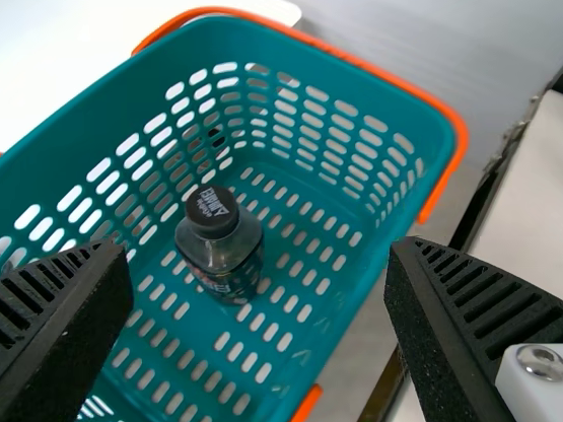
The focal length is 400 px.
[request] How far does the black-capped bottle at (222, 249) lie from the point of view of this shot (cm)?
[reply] Depth: 31.3 cm.
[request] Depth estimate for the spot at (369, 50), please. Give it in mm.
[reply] It's roughly 686 mm from the lens.
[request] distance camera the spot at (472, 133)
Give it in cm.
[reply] Roughly 68.8 cm from the viewpoint.
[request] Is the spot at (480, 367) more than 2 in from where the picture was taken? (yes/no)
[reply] yes
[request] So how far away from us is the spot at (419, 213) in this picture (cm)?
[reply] Its depth is about 25.9 cm.
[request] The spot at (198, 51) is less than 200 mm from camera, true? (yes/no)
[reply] no
